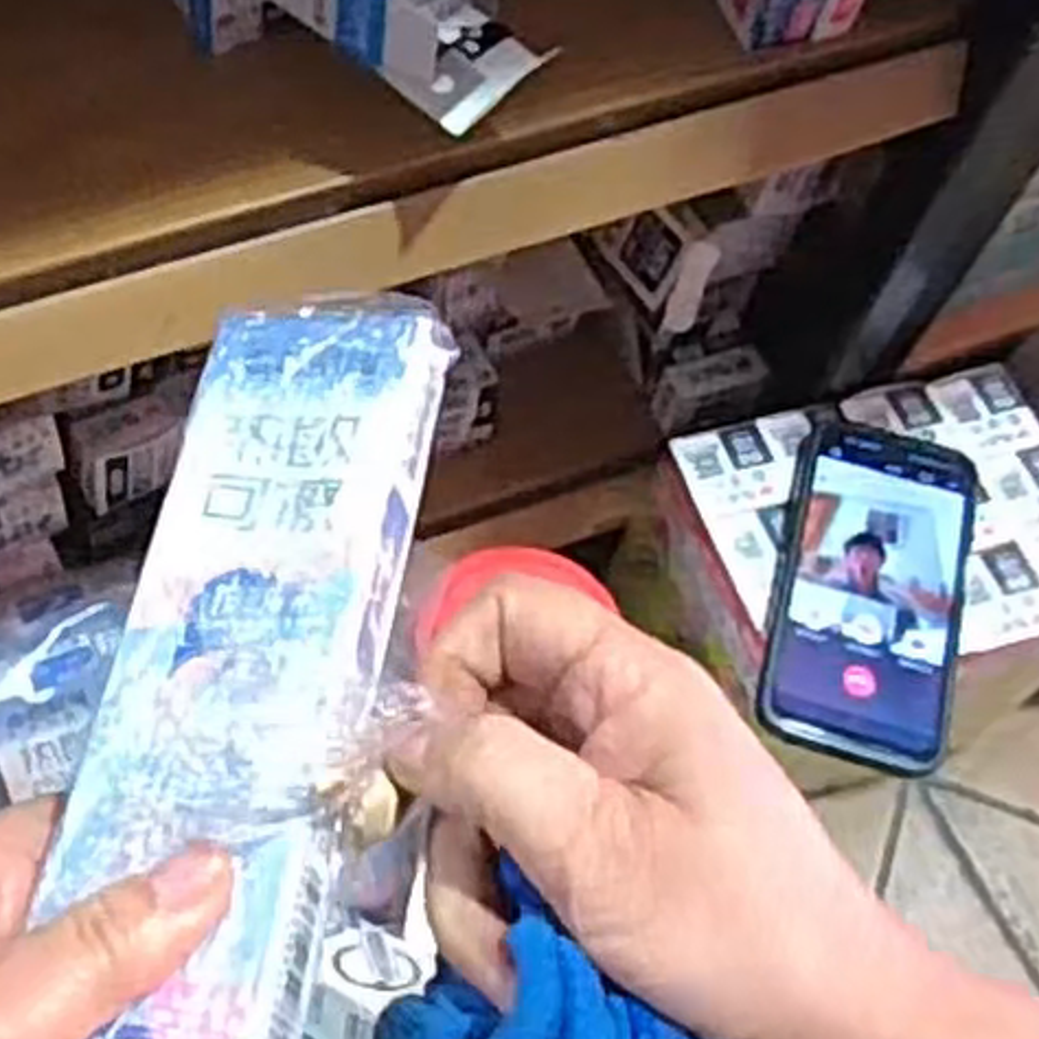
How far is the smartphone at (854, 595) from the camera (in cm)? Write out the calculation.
Edge pixels: (890, 432), (845, 762)
Physical size parallel to the image plane ≈ 14.8 cm
Apparent size = √((890 - 845)² + (762 - 432)²) = 333 px
Focal length ≈ 1460 px
Distance = focal length × physical size / apparent size = 1460 × 14.8 / 333 = 64.9 cm
